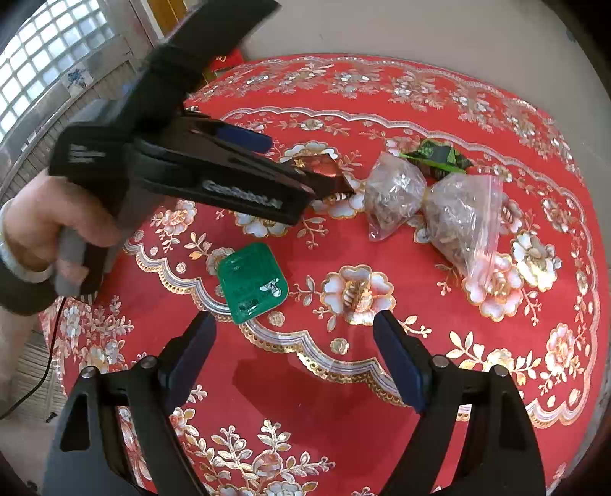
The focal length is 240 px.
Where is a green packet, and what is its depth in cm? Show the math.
Location: (253, 283)
Edges: (224, 294), (279, 267)
Apparent span = sqrt((279 - 224)**2 + (294 - 267)**2) = 61 px
Physical span ~ 4.3 cm
Depth = focal length * physical span / apparent span = 240 * 4.3 / 61 = 16.9 cm
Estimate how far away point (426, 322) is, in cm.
13.4
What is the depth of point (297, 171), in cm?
13.0
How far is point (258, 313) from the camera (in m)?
0.148
